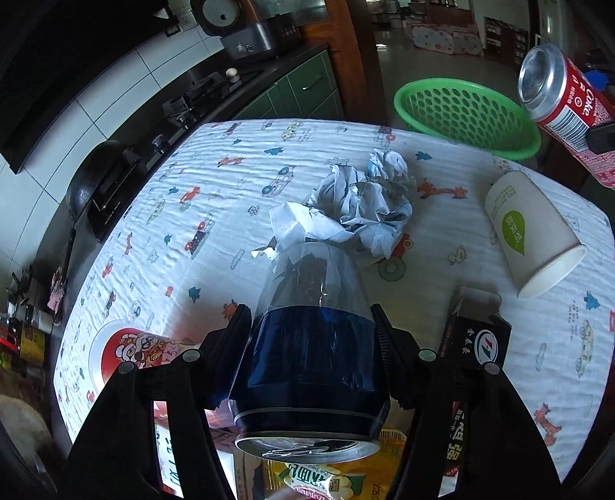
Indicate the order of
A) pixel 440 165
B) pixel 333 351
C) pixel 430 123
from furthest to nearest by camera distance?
pixel 430 123 → pixel 440 165 → pixel 333 351

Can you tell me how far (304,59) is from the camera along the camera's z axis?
70.4 centimetres

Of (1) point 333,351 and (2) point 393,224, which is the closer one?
(1) point 333,351

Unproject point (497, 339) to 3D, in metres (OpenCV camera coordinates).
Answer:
(0.121, 0.059, 0.109)

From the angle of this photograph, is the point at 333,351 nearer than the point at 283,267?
Yes

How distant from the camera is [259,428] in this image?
0.179ft

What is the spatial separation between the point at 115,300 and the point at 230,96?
2.077 feet

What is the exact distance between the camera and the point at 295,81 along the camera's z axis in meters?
0.717

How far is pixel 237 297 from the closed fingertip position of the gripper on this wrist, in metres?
0.100

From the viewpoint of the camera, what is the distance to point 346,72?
0.888 metres

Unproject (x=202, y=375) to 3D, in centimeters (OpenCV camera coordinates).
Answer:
(-3.7, 4.3, 6.7)

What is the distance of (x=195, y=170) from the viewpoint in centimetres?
35.2

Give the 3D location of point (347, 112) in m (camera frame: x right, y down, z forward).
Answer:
(0.199, -0.717, 1.103)

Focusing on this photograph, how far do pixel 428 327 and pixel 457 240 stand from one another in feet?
0.254

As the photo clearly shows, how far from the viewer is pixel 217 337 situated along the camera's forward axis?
0.277 ft

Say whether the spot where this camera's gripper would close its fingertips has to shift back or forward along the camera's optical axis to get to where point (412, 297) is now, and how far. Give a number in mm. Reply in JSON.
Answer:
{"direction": "forward", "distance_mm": 32}

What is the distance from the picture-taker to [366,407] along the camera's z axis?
6.3 centimetres

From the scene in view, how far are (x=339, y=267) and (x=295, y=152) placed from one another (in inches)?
8.76

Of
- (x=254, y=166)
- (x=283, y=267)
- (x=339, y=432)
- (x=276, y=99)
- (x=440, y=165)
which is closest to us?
(x=339, y=432)

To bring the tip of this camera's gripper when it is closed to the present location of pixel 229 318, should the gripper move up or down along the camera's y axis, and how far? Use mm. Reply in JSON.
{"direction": "down", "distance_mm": 28}

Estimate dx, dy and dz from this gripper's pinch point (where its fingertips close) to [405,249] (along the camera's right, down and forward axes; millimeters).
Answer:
(78, -34, 52)

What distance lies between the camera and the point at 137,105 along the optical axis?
665 mm

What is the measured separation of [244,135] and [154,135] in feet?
1.911

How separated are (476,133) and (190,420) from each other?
0.616m

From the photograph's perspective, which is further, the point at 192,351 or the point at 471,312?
the point at 471,312

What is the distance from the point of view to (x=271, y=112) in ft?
2.258

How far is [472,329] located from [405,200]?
0.308 ft
